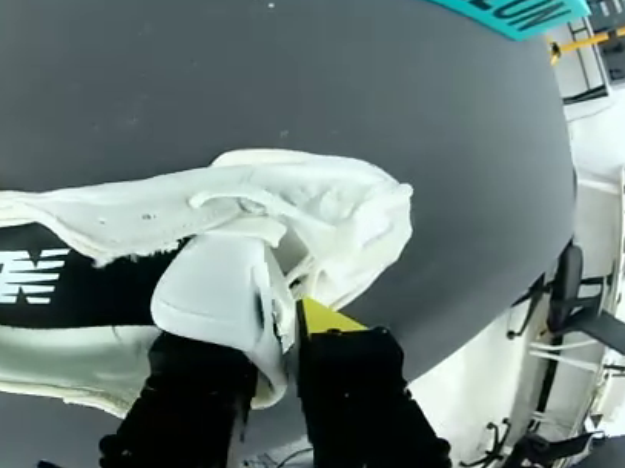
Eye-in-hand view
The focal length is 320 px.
Point (478, 281) or point (432, 243), farther from camera? Use a full sentence.
Of the two, point (478, 281) and point (432, 243), the farther is point (478, 281).
Point (505, 290) or point (183, 91), farther from camera? Use a full sentence.
For point (505, 290) versus point (183, 91), the deeper object is point (505, 290).
Could you estimate how far point (214, 155) is from the camera? Use a full sentence.
The estimated depth of point (214, 155) from the camera is 0.190 metres.
Point (412, 267) — depth? Use a full sentence.
The z-distance from the camera to point (412, 267) is 0.280 metres.
What's the as-the-crow-flies distance from point (478, 281) to point (432, 243)? Use a full sentence.
A string stretched from point (478, 281) to point (432, 243) would measure 0.106 metres.
From the camera, how far is point (433, 387)? Use a full sentence.
Relative to the camera, point (433, 387) sits at a depth of 1.539 metres.
What's the as-the-crow-flies distance from point (505, 290) to point (412, 267)? Use a full sentence.
Point (505, 290) and point (412, 267) are 0.210 metres apart.
